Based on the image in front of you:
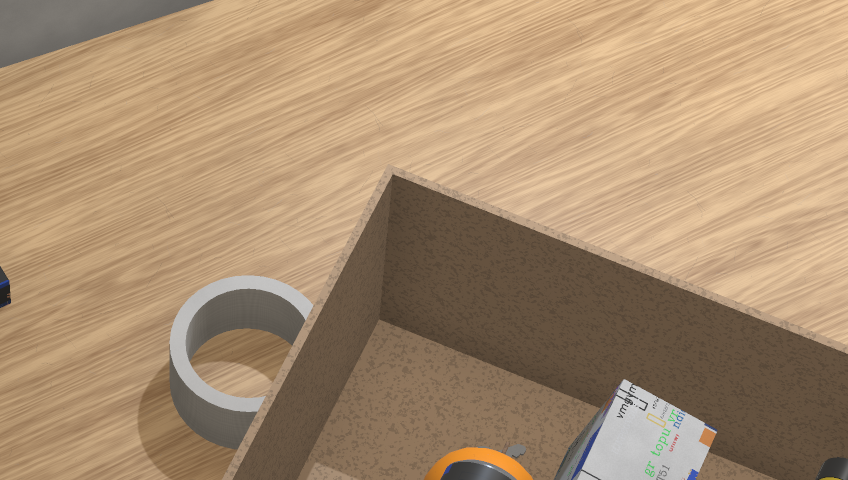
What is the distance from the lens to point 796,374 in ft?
7.07

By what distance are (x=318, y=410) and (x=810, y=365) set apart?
0.30m

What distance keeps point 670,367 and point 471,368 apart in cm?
14.3

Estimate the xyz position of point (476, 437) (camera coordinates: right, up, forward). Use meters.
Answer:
(0.032, -0.120, 2.264)

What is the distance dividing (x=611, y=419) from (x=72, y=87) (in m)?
0.46

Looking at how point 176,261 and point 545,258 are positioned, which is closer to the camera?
point 545,258

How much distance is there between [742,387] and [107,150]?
448 millimetres

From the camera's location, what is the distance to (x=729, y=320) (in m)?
2.14

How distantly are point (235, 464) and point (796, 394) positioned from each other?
34.4cm

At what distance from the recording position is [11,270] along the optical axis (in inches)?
90.95

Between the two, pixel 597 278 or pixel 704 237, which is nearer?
pixel 597 278

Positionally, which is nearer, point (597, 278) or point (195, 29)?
point (597, 278)

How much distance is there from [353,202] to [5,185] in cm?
22.0

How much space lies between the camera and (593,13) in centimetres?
243.8

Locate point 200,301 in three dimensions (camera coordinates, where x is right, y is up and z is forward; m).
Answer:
(-0.135, -0.037, 2.251)

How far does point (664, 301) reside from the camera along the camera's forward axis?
84.69 inches

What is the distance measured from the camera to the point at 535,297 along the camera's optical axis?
220.6 cm

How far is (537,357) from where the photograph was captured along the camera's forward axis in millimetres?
2261

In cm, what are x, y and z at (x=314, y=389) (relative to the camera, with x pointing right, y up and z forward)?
(-6.4, -8.8, 218.4)

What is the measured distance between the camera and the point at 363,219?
7.034ft

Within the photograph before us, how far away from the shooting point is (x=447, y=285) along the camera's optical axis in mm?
2237
